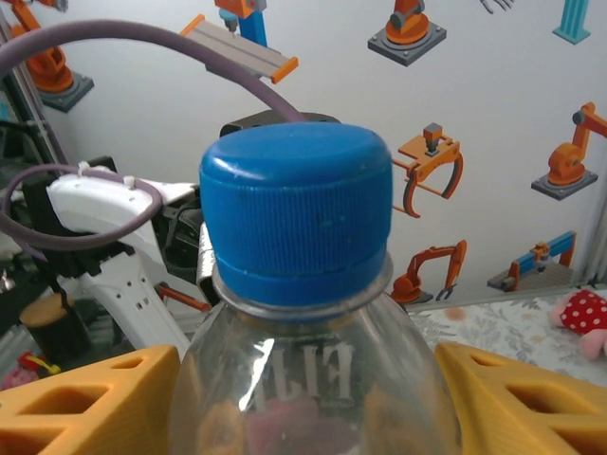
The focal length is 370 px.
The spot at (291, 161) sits 6.1 centimetres from the camera.
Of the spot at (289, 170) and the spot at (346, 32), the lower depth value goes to the spot at (289, 170).
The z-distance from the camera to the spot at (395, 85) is 62.5 centimetres.
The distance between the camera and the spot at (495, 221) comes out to 75.7 centimetres.
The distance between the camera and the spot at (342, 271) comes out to 6.8 centimetres.
